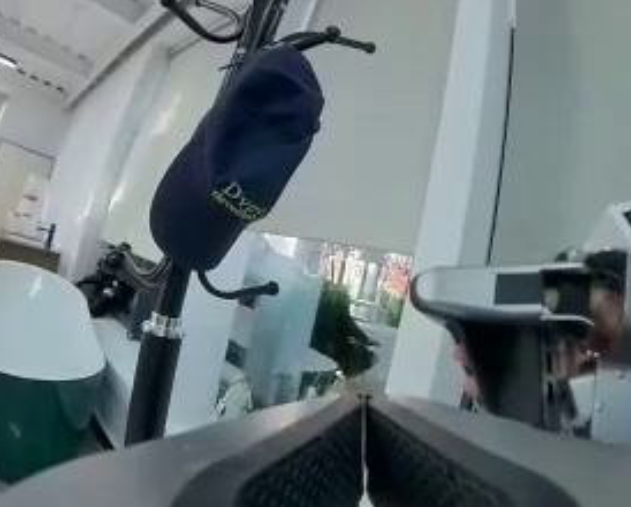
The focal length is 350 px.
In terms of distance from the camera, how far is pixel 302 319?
1517 millimetres

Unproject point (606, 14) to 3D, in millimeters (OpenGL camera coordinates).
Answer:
(796, 656, -629)

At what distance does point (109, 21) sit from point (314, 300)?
3336 millimetres

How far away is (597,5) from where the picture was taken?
0.646 metres

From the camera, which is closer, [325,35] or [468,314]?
[468,314]

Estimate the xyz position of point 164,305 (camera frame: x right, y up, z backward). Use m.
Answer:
(-0.189, -0.066, -0.425)

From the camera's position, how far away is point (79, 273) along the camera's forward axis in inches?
93.93

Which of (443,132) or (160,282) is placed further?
(443,132)

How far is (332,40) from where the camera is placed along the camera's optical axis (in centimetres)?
38.4

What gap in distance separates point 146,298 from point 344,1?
192.3cm

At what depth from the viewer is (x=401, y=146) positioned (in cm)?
93.5

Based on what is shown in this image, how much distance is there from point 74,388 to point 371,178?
4.357ft

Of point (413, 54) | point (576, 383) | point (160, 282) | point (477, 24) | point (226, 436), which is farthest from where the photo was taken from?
point (413, 54)

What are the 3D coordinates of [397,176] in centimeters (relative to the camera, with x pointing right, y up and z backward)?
(22.5, 21.4, -92.6)

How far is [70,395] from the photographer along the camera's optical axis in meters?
1.179

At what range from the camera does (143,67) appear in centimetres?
247.0

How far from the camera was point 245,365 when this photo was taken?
1.640 metres

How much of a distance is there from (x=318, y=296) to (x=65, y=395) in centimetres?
107.3

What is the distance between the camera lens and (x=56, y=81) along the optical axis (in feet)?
12.812

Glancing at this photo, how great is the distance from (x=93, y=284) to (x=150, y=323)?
2.319 meters

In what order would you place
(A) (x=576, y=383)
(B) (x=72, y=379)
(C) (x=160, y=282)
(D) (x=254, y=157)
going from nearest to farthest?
(A) (x=576, y=383), (D) (x=254, y=157), (C) (x=160, y=282), (B) (x=72, y=379)

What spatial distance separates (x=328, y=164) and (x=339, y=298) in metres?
0.559

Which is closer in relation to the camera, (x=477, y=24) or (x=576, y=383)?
(x=576, y=383)
